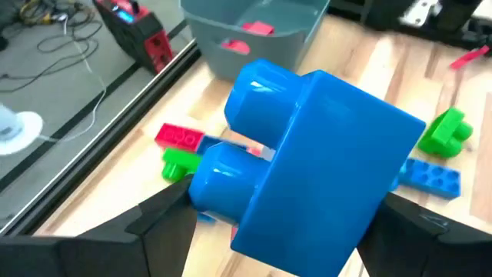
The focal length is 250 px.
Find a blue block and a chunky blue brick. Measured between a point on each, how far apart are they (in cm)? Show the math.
Blue block: pixel (301, 199), depth ≈ 7.6 cm
Chunky blue brick: pixel (207, 139), depth ≈ 33.8 cm
Difference in the image plane ≈ 7.4 cm
Depth difference = 33.8 - 7.6 = 26.2 cm
Distance = √(difference in the image plane² + depth difference²) = √(7.4² + 26.2²) = 27.2 cm
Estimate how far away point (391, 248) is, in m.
0.072
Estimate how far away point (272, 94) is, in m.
0.074
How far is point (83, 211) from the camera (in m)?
0.318
